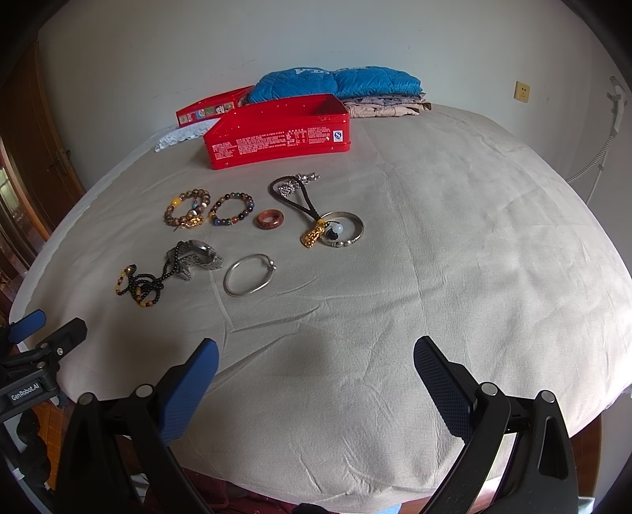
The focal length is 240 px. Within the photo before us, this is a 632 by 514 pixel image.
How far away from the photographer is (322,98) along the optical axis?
474mm

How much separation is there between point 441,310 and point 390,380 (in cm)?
7.2

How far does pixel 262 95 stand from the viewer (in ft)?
1.718

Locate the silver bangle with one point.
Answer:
(249, 274)

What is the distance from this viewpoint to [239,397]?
14.5 cm

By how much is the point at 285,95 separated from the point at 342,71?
0.176 metres

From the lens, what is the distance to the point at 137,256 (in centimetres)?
25.1

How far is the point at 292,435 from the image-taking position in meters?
0.128

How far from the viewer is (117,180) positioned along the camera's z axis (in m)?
0.481

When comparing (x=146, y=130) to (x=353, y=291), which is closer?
(x=353, y=291)

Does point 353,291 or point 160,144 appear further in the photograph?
point 160,144

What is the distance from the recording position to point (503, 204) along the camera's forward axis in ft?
0.857

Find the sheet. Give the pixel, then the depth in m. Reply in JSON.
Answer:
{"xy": [494, 237], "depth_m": 0.223}

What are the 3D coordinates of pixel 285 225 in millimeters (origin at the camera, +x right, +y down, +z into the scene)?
(-32, -47, 255)

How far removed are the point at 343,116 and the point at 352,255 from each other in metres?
0.251

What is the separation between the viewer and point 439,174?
31.0 centimetres

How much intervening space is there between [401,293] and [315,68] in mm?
775

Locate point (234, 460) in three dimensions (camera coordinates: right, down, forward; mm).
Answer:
(-53, 125, 116)

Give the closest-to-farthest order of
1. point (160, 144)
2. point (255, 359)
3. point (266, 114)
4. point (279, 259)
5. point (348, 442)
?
point (348, 442) < point (255, 359) < point (279, 259) < point (266, 114) < point (160, 144)
